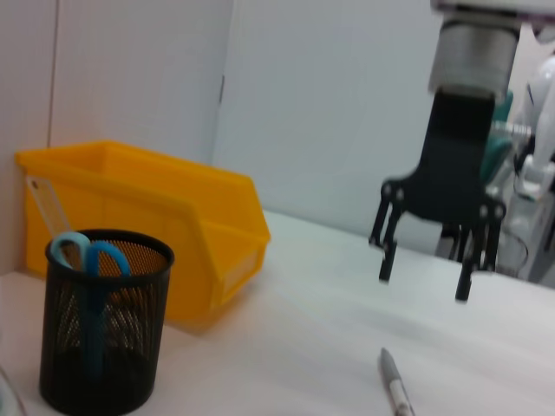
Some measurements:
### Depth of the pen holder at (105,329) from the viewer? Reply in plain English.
Along the camera's viewing axis, the pen holder at (105,329) is 0.336 m out.

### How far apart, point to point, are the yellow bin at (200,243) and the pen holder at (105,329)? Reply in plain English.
A straight line from the yellow bin at (200,243) to the pen holder at (105,329) would be 0.133 m long.

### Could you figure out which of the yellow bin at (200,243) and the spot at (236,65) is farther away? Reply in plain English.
Of the pair the yellow bin at (200,243) and the spot at (236,65), the one farther out is the spot at (236,65).

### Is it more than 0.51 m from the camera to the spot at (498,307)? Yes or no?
Yes.

